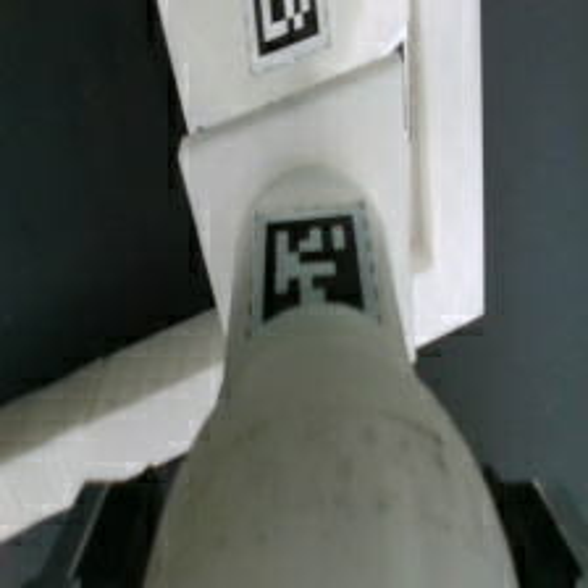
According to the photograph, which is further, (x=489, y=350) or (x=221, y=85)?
(x=489, y=350)

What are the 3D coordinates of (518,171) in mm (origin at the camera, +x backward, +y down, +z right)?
(-189, -30, 100)

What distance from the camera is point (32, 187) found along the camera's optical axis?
0.174 m

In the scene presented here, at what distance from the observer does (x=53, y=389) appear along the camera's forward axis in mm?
195

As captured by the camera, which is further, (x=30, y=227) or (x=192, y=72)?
(x=30, y=227)

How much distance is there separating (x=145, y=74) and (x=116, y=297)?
6.0 centimetres

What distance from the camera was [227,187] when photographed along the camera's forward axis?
124 mm

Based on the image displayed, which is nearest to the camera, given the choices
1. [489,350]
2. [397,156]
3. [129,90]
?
[397,156]

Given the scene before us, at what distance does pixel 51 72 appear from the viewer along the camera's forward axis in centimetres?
16.3

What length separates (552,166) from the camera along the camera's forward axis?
190 mm

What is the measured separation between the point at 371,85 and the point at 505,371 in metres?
0.148

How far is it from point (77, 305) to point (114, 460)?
0.149 feet

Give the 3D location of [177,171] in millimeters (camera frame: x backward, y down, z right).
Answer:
(-177, -28, -51)

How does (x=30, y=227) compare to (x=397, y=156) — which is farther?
(x=30, y=227)

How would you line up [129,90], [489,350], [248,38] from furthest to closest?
[489,350], [129,90], [248,38]

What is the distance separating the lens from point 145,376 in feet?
0.588

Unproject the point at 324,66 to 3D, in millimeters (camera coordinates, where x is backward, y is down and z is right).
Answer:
(-144, -43, 9)

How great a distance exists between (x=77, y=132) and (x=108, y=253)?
31 millimetres

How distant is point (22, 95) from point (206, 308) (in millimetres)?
87

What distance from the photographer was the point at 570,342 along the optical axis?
21.7 centimetres

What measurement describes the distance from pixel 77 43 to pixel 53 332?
0.253 feet

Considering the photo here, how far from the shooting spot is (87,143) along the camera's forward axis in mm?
171

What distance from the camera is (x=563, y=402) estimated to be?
228 mm
